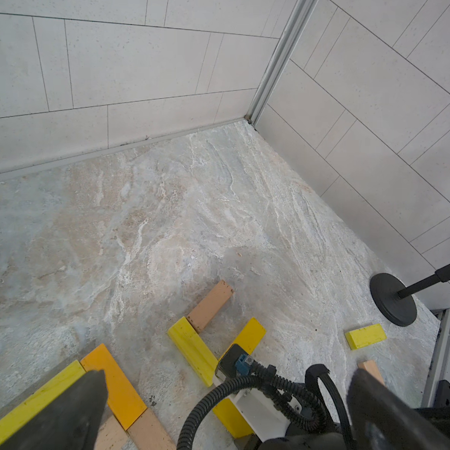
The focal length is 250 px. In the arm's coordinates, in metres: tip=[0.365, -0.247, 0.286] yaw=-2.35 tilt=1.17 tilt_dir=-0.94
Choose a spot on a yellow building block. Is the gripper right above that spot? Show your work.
Yellow building block: pixel (192, 347)
Going straight down, the gripper lands at: (144, 427)
Offset right in the picture ≈ 0.048 m
Offset up in the picture ≈ 0.082 m
Picture right, in the arm's axes = (cos(yaw), sin(yaw)) = (cos(-2.35), sin(-2.35)) = (-0.703, -0.711)
Picture up, in the arm's axes = (-sin(yaw), cos(yaw)) = (0.711, -0.703)
Move = offset right × picture right + offset up × picture up = 0.048 × (-0.703, -0.711) + 0.082 × (0.711, -0.703) = (0.025, -0.092) m
Target = tip + move = (0.365, -0.247) + (0.025, -0.092) = (0.390, -0.339) m
Distance to move = √(0.025² + (-0.092)²) = 0.095 m
Lined up (within 0.02 m)? 0.095 ≥ 0.02, so no
